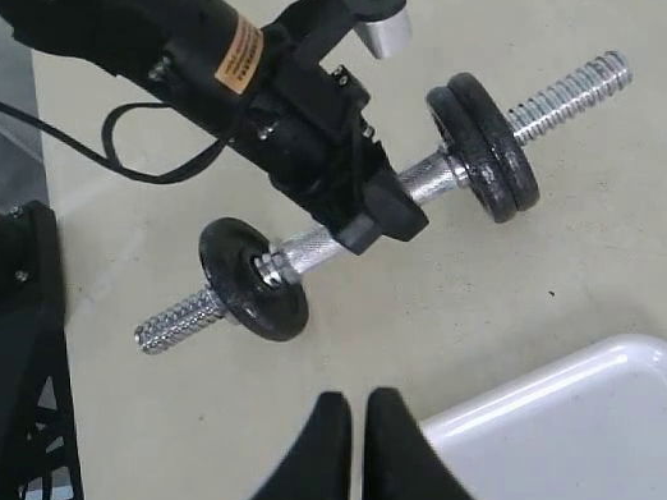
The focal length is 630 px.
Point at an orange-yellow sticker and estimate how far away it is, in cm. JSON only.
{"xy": [242, 55], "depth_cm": 28.2}
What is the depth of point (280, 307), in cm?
39.0
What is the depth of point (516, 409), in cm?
37.4
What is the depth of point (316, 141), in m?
0.312
